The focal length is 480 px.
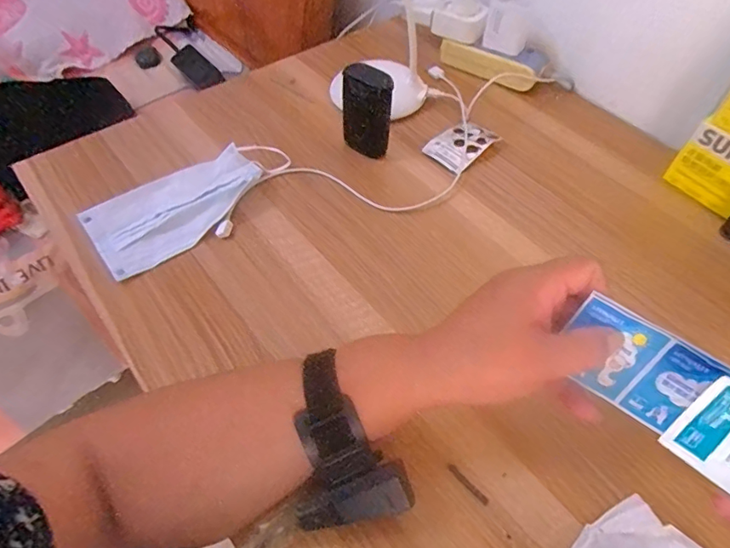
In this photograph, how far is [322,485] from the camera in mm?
295

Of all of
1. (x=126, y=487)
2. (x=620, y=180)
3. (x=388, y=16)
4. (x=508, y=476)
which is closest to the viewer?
(x=126, y=487)

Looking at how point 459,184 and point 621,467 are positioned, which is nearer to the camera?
point 621,467

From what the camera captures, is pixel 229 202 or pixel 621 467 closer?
pixel 621 467

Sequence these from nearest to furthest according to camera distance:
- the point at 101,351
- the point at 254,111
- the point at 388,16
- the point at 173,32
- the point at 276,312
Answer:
the point at 276,312 → the point at 254,111 → the point at 388,16 → the point at 101,351 → the point at 173,32

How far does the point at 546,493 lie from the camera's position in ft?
1.10

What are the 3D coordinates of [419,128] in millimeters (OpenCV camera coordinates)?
(66, -174, 574)

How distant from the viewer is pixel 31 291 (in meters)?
0.74

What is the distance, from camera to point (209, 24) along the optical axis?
1039mm

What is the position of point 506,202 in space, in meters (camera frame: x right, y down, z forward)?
(0.148, -0.075, 0.501)

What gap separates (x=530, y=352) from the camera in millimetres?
268

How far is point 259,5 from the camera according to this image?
2.929 feet

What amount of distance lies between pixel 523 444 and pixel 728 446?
14.6 centimetres

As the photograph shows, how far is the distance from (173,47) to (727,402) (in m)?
1.11

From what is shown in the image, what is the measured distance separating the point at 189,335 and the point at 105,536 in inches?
6.56

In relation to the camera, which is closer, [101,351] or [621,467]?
[621,467]

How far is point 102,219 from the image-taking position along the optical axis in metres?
0.45

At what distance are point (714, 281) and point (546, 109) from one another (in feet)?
0.88

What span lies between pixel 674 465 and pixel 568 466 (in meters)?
0.07

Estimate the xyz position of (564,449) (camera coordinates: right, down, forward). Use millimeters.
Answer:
(147, 130, 355)

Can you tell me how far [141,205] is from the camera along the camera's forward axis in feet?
1.52

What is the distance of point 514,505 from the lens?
332 mm

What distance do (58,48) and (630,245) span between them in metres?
1.09
